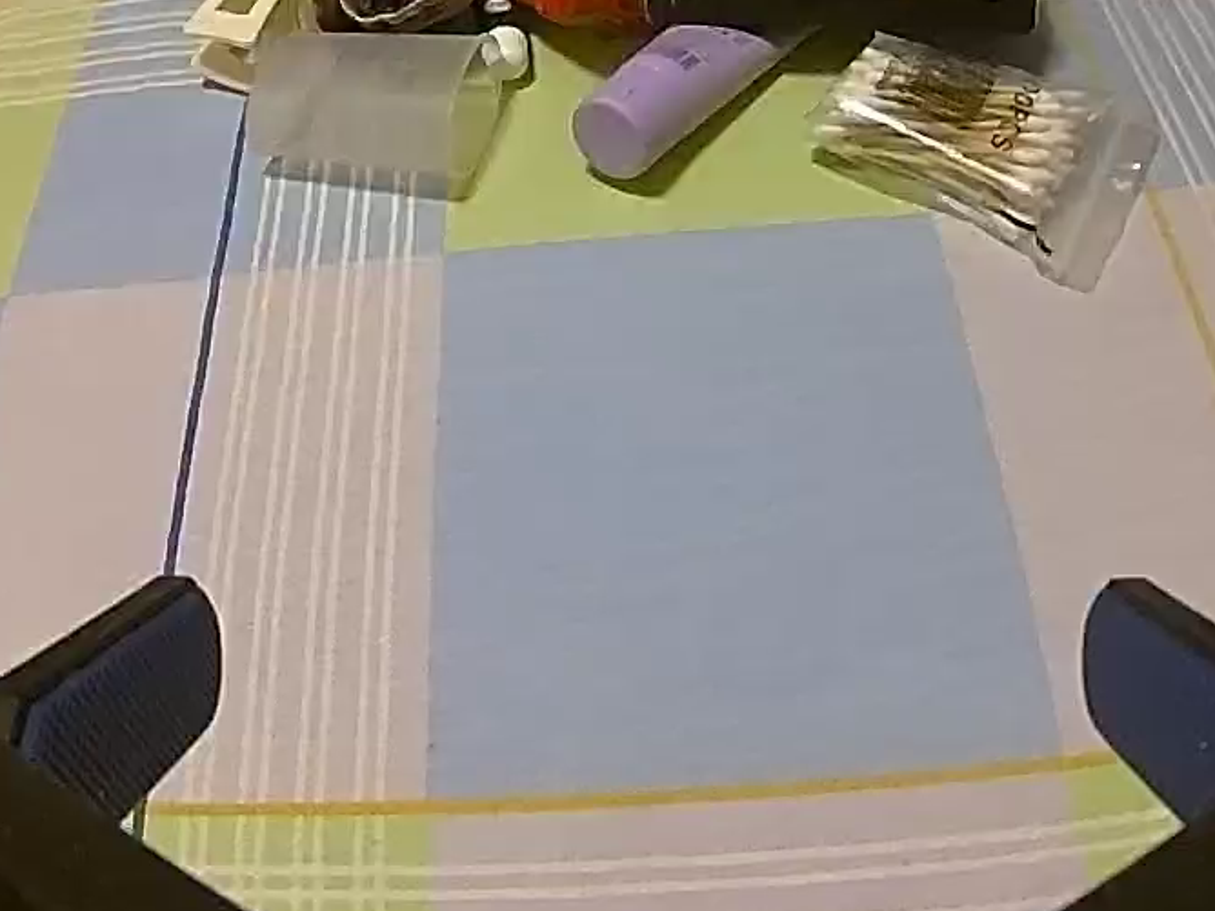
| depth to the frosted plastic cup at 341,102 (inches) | 16.4 |
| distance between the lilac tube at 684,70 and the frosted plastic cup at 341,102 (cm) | 10.8 |
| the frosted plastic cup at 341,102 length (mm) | 81 |
